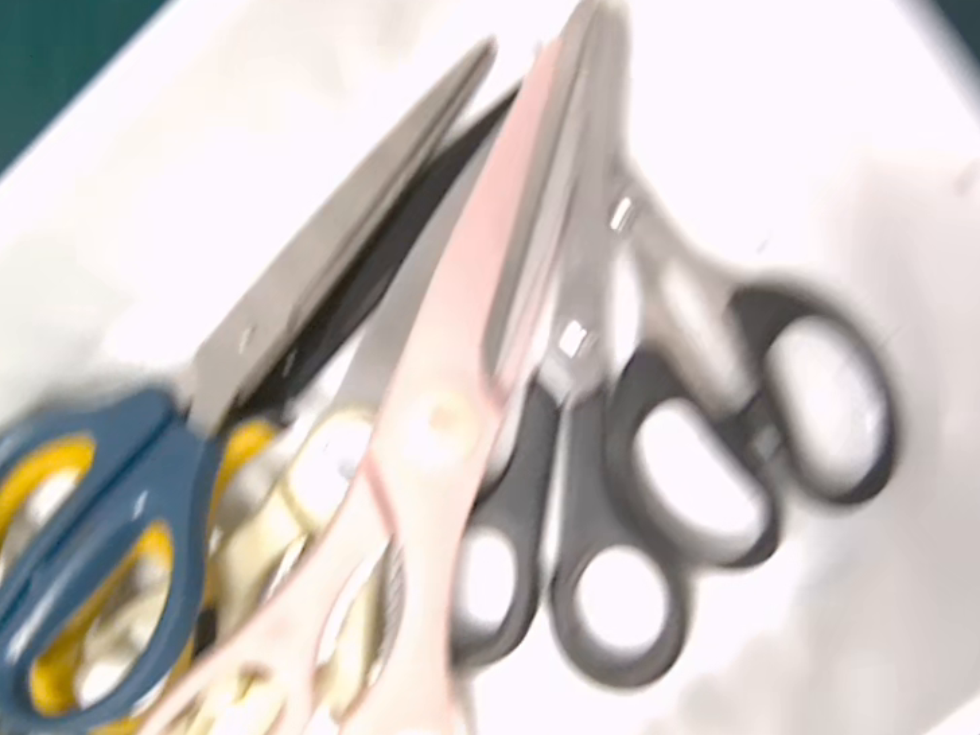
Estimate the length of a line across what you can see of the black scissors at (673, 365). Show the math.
True size ≈ 7.6 cm
Edges: (549, 336), (894, 418)
Size in pixels = √((894 - 549)² + (418 - 336)²) = 355 px
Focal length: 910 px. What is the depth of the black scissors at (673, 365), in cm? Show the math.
Depth = focal length · true size / size in pixels = 910 · 7.6 / 355 = 19.5 cm
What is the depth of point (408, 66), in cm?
20.2
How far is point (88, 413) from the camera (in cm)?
20.8
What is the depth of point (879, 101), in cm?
15.7
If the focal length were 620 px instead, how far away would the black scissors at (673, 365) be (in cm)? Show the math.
Depth = focal length · true size / size in pixels = 620 · 7.6 / 355 = 13.3 cm
